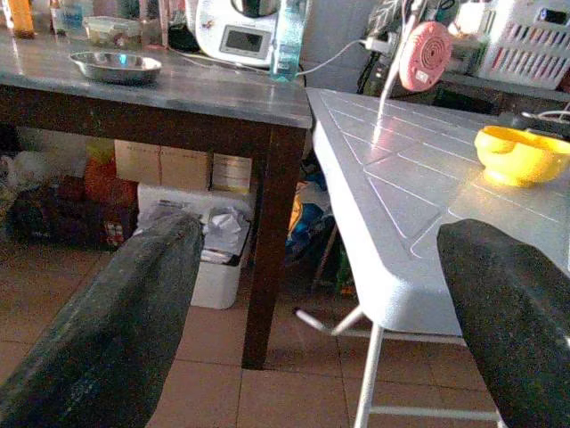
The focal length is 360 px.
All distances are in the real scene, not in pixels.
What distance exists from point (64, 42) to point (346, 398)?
3.840 ft

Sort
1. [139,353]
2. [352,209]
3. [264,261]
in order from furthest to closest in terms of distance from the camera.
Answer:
[264,261] → [352,209] → [139,353]

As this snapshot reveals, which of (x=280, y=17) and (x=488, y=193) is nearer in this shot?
(x=488, y=193)

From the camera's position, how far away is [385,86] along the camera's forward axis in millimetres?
906

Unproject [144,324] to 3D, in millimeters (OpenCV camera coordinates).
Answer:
(-26, 21, 66)

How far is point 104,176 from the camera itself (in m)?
1.19

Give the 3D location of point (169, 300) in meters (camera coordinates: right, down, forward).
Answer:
(-0.025, 0.020, 0.078)

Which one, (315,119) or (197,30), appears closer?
(315,119)

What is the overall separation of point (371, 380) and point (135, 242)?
0.80 metres

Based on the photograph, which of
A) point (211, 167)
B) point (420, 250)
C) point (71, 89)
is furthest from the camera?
point (211, 167)

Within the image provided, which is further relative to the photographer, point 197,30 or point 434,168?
point 197,30

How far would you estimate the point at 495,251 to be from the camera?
78 mm

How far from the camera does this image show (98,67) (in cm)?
59.3

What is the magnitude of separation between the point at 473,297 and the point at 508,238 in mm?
16

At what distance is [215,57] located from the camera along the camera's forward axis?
920mm

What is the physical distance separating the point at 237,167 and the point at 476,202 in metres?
0.89

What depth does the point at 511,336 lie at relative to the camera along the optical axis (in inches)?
2.78

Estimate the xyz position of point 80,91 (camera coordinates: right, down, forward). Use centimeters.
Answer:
(-33.1, -18.8, 58.1)

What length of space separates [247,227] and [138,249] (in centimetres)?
106.8

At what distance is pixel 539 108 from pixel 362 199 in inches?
37.46

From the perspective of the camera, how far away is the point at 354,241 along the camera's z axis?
0.31 metres

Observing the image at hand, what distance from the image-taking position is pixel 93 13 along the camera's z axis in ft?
3.29

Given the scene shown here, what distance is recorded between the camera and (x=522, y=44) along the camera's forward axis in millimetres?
856
